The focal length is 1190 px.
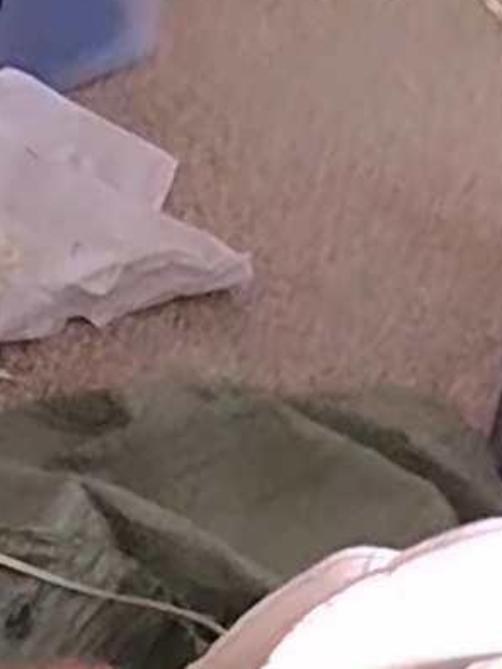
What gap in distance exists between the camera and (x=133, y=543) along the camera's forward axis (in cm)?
80.1

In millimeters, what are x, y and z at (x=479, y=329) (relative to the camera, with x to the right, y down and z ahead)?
(236, -3, 1277)

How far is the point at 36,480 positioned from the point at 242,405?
0.589ft

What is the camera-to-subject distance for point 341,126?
1.509m

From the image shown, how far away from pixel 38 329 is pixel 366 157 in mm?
476

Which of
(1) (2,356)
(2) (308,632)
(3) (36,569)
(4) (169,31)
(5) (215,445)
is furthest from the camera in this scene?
(4) (169,31)

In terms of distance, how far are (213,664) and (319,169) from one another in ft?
3.576

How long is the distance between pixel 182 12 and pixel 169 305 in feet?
2.009

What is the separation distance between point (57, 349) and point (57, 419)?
287 millimetres

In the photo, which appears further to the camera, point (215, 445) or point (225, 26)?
point (225, 26)

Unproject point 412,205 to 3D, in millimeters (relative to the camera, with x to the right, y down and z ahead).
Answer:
(183, -146, 1417)

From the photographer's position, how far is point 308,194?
1428 millimetres

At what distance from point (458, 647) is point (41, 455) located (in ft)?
2.007

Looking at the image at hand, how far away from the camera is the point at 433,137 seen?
59.10 inches

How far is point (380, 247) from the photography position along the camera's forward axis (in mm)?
1370

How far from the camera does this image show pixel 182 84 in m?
1.533

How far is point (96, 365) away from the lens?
1.232 metres

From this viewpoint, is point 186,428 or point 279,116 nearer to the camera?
point 186,428

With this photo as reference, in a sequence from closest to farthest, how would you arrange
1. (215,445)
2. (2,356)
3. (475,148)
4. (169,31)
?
(215,445)
(2,356)
(475,148)
(169,31)

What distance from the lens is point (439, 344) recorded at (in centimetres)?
126.7

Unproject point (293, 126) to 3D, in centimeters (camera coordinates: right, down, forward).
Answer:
(5.0, -25.1, 150.4)

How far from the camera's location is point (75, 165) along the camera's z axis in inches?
55.41
